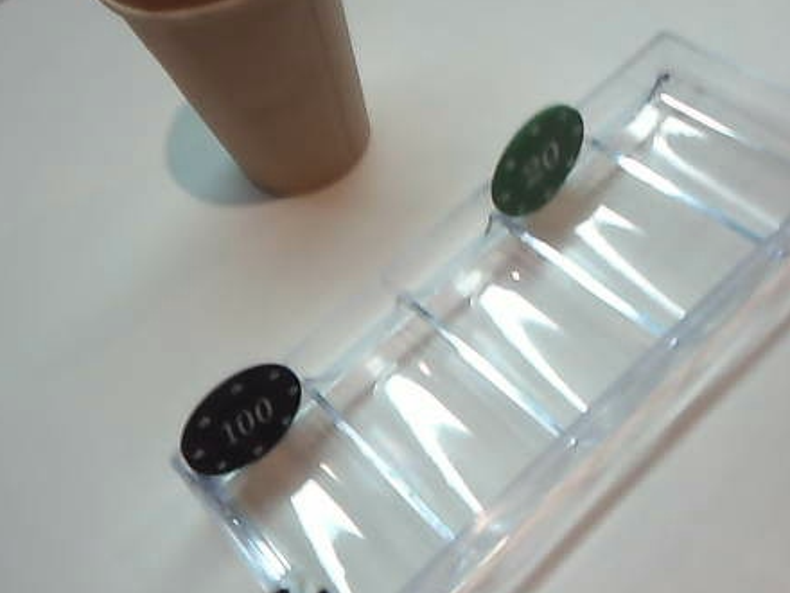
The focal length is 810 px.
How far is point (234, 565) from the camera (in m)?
0.231
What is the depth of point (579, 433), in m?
0.227
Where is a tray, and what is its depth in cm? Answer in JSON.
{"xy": [483, 394], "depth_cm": 24.0}
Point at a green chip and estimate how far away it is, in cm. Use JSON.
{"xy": [539, 155], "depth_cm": 25.1}
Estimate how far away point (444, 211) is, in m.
0.281
